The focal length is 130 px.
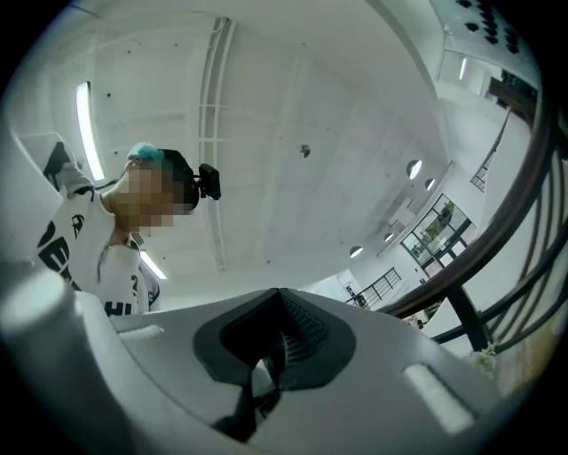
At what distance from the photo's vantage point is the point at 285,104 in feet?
5.831

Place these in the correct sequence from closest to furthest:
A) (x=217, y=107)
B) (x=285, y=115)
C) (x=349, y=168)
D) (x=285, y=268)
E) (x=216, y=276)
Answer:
(x=217, y=107), (x=285, y=115), (x=349, y=168), (x=216, y=276), (x=285, y=268)

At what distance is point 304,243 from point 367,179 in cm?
296.3

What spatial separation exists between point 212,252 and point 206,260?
405mm

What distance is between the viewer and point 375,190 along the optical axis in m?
4.042

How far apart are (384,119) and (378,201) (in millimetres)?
2970

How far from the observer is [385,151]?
3032mm

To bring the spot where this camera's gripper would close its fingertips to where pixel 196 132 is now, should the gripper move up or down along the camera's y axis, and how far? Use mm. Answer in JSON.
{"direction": "up", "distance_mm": 1324}

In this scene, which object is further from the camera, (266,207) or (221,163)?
(266,207)

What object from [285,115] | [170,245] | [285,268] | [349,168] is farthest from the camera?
[285,268]

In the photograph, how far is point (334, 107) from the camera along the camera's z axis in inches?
79.64

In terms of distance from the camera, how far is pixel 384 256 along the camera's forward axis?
5.768 meters

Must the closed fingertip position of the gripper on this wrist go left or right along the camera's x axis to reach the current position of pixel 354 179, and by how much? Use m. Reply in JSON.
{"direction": "right", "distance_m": 2.097}

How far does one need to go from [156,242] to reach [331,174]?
14.807 feet

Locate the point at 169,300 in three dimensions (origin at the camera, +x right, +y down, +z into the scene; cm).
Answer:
(-355.9, 248.0, 319.7)

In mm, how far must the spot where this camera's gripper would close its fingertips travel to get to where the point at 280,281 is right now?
4663

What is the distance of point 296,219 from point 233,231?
1.743 metres

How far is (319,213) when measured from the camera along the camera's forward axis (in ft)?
12.881

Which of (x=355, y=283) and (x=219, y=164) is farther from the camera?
(x=355, y=283)

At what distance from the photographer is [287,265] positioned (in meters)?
4.638

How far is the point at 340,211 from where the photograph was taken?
4163mm

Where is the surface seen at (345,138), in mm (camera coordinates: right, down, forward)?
(1449, -1913, 2547)

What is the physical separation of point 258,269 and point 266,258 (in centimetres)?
48.5

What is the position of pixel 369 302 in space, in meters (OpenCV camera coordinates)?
(3.563, 3.191, 4.364)

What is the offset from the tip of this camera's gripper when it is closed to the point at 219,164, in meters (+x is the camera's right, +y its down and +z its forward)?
(-1.050, -1.059, 1.976)

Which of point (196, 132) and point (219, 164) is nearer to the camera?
point (196, 132)

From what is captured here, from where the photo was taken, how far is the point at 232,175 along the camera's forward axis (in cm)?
231.8
